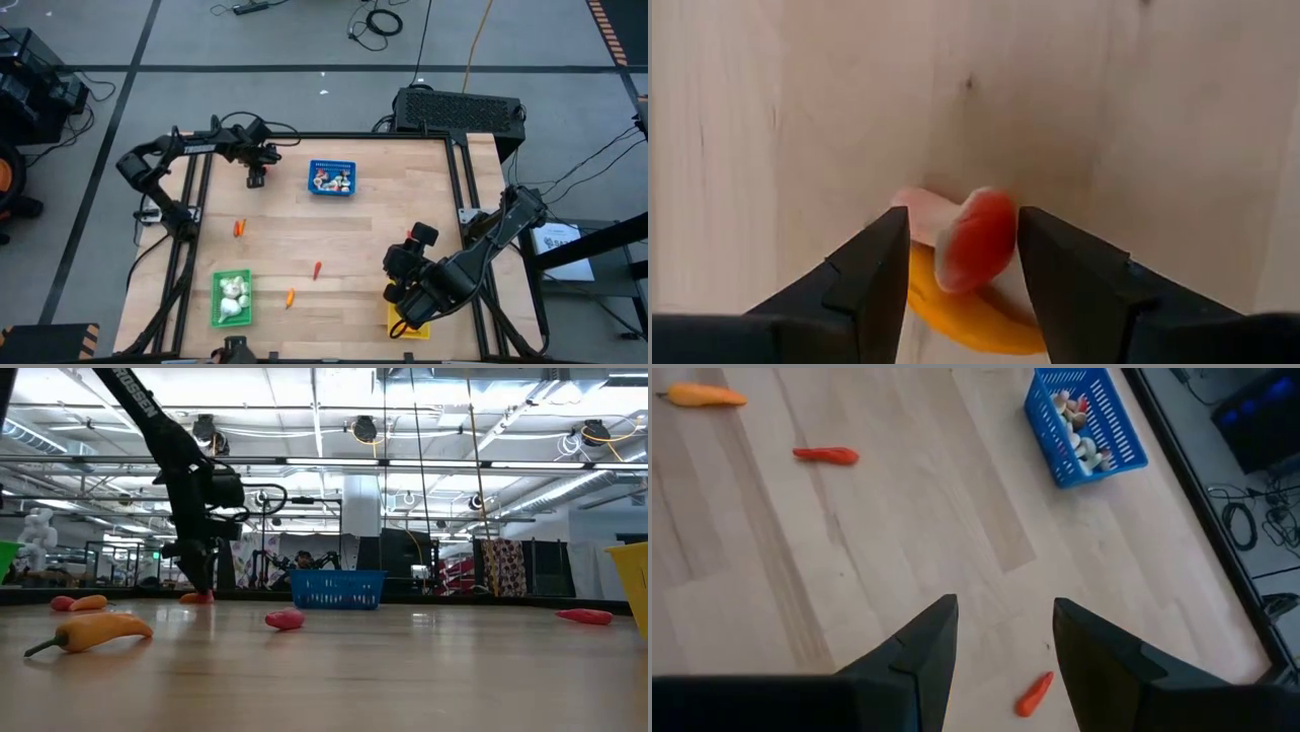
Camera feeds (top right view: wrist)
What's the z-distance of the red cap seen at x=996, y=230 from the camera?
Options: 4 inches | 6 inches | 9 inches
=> 4 inches
